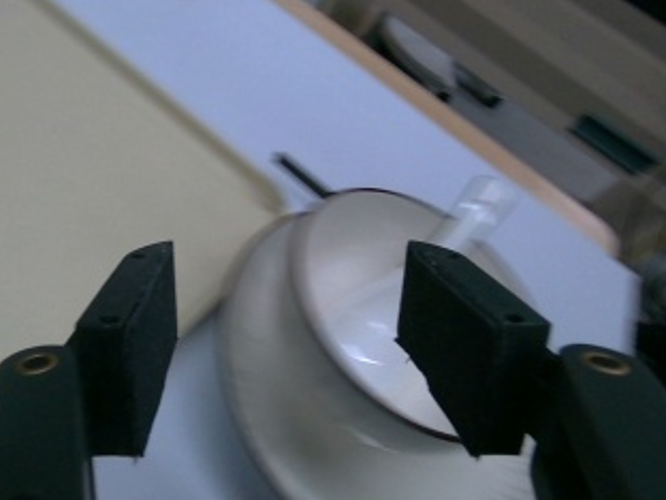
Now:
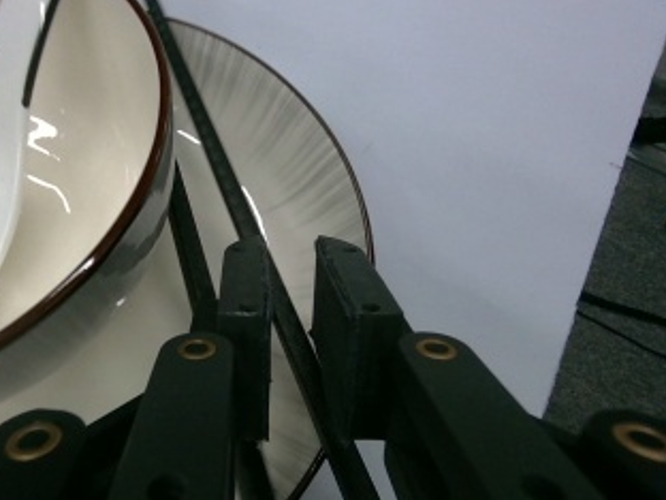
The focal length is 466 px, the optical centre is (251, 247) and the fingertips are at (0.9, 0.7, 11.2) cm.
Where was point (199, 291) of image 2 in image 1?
[489, 407]
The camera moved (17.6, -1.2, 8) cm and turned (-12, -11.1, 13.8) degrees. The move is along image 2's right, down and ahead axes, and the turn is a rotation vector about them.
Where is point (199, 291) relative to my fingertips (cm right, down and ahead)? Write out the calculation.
Same point in image 1: (489, 407)
Lens distortion: small
Corrected for the turn = (489, 407) rotated by (12, 11.1, -13.8) degrees = (628, 241)
Disparity in x = 628 - 199 = 429 px
Pixels from centre = 628 - 251 = 377 px
Depth = (focal length * move right - pixels from centre * move ahead) / disparity = (466 * 17.6 - 377 * 8) / 429 = (8201.6 - 3016) / 429 = 5185.6 / 429 = 12.1 cm
Right of the camera = (x - centre x) * depth / focal length = (199 - 251) * 12.1 / 466 = -1.4 cm
Down from the camera = (y - centre y) * depth / focal length = (291 - 247) * 12.1 / 466 = 1.1 cm
Offset = (right, down, depth) - fingertips = (-1.4, 1.1, 12.1) - (0.9, 0.7, 11.2) = (-2.3, 0.4, 0.9) cm
Between the fingers? maybe
